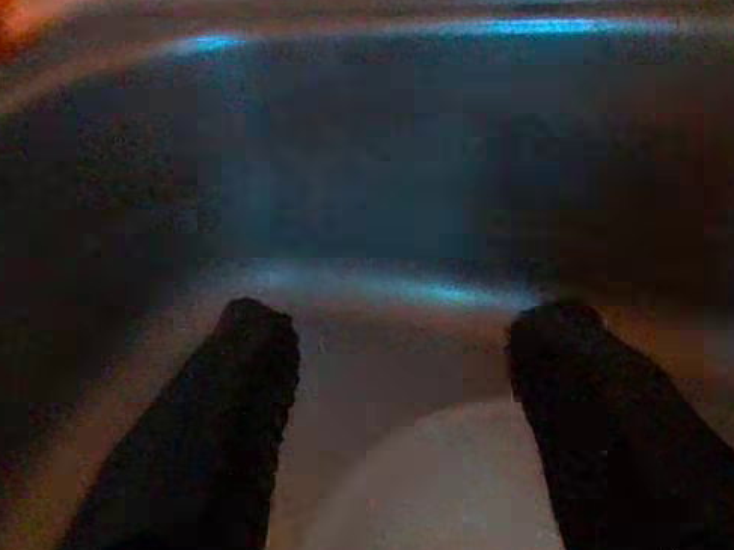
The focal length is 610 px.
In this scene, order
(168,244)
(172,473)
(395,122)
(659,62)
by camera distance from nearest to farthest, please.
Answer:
(172,473) < (659,62) < (395,122) < (168,244)

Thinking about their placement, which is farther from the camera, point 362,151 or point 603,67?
point 362,151

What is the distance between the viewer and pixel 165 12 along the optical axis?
1.095 ft

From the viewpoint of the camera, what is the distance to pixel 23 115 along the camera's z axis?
0.291 meters

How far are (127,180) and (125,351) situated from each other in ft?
0.321

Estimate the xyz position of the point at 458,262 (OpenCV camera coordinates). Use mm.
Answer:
(53, -7, 352)

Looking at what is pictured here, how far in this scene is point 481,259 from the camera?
13.63 inches

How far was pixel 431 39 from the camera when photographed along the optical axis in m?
0.278

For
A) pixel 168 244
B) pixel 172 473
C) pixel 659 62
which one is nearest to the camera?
pixel 172 473

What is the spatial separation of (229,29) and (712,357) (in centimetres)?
29.8

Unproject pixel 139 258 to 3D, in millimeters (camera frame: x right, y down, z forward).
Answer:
(-131, -10, 348)

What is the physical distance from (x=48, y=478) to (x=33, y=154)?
162mm

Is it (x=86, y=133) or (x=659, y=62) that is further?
(x=86, y=133)

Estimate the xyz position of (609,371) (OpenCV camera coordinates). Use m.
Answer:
(0.030, 0.012, 0.075)

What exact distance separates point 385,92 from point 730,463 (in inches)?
10.30

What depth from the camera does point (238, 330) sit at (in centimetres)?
9.0

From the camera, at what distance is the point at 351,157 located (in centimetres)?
32.6

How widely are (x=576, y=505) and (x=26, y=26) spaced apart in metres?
0.389

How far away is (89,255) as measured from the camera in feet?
1.066

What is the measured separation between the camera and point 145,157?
0.327m

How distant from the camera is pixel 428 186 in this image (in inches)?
12.74

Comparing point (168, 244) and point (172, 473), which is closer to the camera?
point (172, 473)

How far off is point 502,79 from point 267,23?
0.122 m
